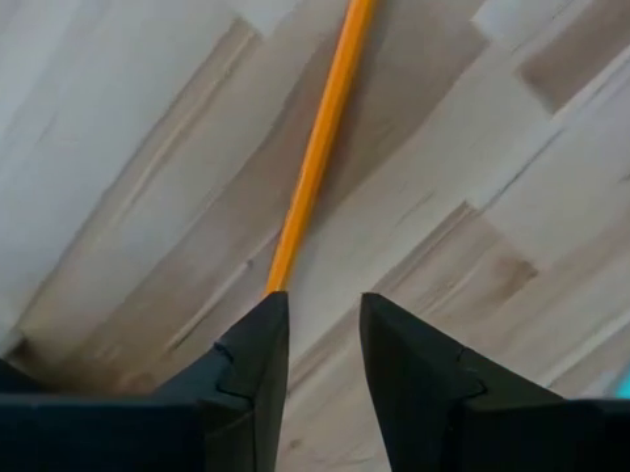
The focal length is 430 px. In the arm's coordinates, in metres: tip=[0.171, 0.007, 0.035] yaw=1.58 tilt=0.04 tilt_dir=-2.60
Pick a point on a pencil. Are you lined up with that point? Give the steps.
Pencil: pixel (319, 137)
Where the gripper would land: (323, 244)
Gap right in the image ≈ -0.003 m
Gap up in the image ≈ 0.041 m
Image right, in the arm's axes = (cos(yaw), sin(yaw)) = (cos(1.58), sin(1.58)) = (-0.009, 1.000)
Image up, in the arm's axes = (-sin(yaw), cos(yaw)) = (-1.000, -0.009)
Move = gap right × image right + gap up × image up = -0.003 × (-0.009, 1.000) + 0.041 × (-1.000, -0.009) = (-0.041, -0.003) m
New position = tip + move = (0.171, 0.007) + (-0.041, -0.003) = (0.130, 0.004) m
Length of the move = √((-0.041)² + (-0.003)²) = 0.041 m
Lined up (within 0.02 m)? 0.041 ≥ 0.02, so no
